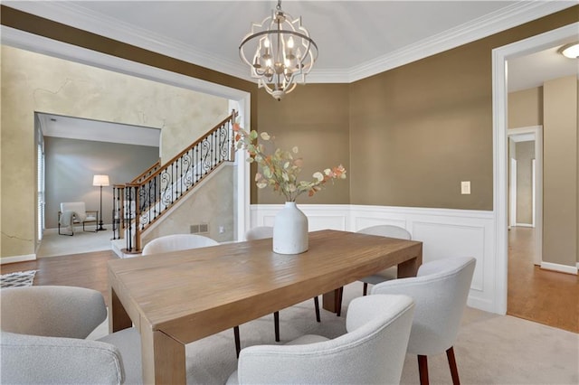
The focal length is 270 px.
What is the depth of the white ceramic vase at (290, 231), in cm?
165.8
